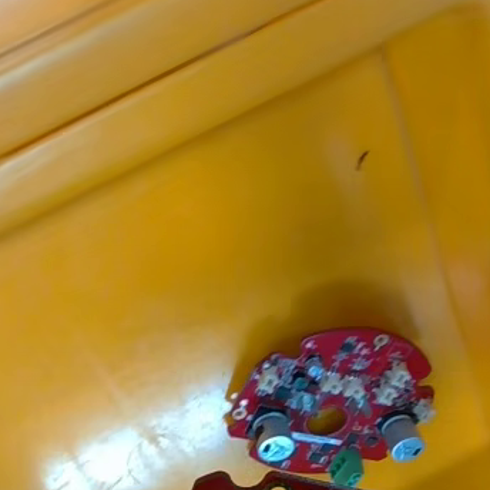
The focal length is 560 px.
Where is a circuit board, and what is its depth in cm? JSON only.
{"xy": [332, 392], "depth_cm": 23.8}
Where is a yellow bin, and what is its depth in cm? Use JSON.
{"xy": [89, 322], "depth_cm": 21.9}
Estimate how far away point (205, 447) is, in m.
0.259
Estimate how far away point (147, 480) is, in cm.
26.1
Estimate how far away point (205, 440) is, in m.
0.258
